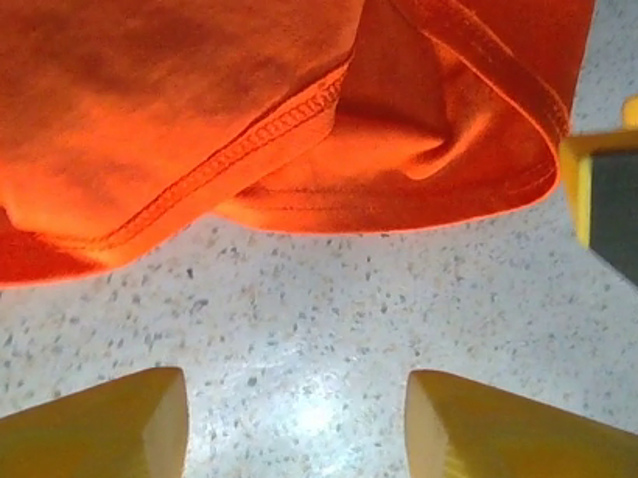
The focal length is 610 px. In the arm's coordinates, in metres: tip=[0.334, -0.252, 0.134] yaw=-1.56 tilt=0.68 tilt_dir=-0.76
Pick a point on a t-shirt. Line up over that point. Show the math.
T-shirt: at (179, 25)
Spot straight below the gripper: (115, 283)
Error right in the picture ≈ 0.012 m
Error up in the picture ≈ 0.079 m
Picture right, in the arm's axes = (cos(yaw), sin(yaw)) = (cos(-1.56), sin(-1.56)) = (0.011, -1.000)
Picture up, in the arm's axes = (-sin(yaw), cos(yaw)) = (1.000, 0.011)
Move = error right × picture right + error up × picture up = 0.012 × (0.011, -1.000) + 0.079 × (1.000, 0.011) = (0.079, -0.011) m
Target = tip + move = (0.334, -0.252) + (0.079, -0.011) = (0.413, -0.263) m
Distance to move = √(0.079² + (-0.011)²) = 0.080 m
Lined up to begin with (within 0.02 m)? 0.080 ≥ 0.02, so no
